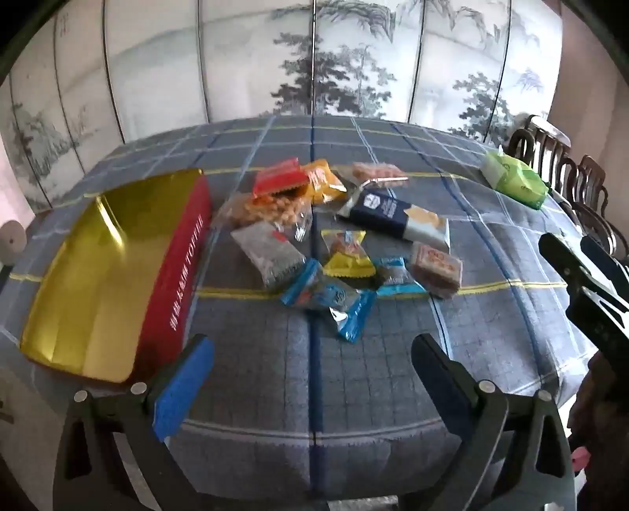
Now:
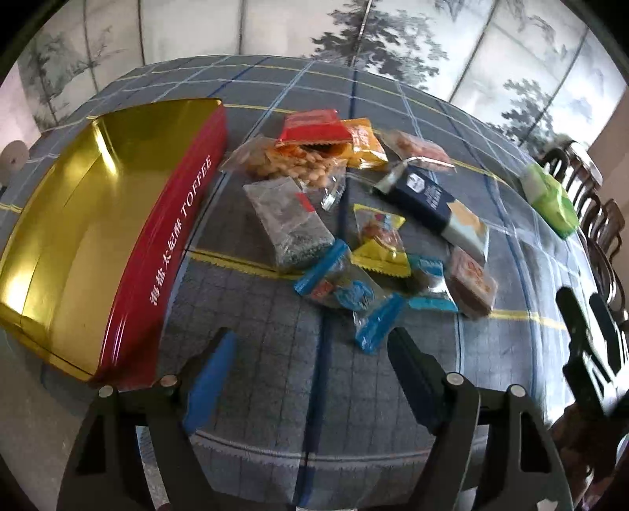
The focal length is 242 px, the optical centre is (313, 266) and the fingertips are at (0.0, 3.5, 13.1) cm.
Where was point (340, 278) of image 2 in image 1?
[316, 287]
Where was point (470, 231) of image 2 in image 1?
[429, 227]
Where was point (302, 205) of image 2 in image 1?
[277, 238]
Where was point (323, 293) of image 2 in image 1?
[304, 299]
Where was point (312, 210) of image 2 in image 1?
[285, 240]
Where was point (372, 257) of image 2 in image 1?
[341, 266]
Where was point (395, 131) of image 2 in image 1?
[351, 163]
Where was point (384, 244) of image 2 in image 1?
[348, 254]
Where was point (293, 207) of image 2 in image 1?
[270, 241]
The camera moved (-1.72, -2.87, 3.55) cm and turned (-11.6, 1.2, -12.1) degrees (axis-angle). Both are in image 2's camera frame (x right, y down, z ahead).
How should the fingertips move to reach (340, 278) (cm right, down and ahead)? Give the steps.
Same point in image 1: (316, 287)
Lens distortion: small
Corrected for the turn = (316, 287) rotated by (11.6, -1.2, 12.1) degrees = (312, 238)
Disparity in y = 238 - 278 = -40 px
Pixels from centre = 238 - 266 = -28 px
Depth = (focal length × move down - pixels from centre × move ahead) / disparity = (242 × (-2.87) - (-28) × 3.55) / (-40) = (-694.54 - (-99.4)) / (-40) = -595.14 / (-40) = 14.9 cm
Right of the camera = (x - centre x) × depth / focal length = (340 - 313) × 14.9 / 242 = 1.7 cm
Down from the camera = (y - centre y) × depth / focal length = (278 - 266) × 14.9 / 242 = 0.7 cm
From the fingertips = (right, down, depth) - fingertips = (1.7, 0.7, 14.9) - (0.0, 3.5, 13.1) = (1.7, -2.8, 1.8) cm
Between the fingers? no
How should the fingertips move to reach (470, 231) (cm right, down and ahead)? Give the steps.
Same point in image 1: (429, 227)
Lens distortion: too large to triangulate
Depth by eye ≈ 18.4 cm
Right of the camera ≈ 14.2 cm
Down from the camera ≈ -3.2 cm
From the fingertips = (right, down, depth) - fingertips = (14.2, -3.2, 18.4) - (0.0, 3.5, 13.1) = (14.2, -6.7, 5.3) cm
Between the fingers? no
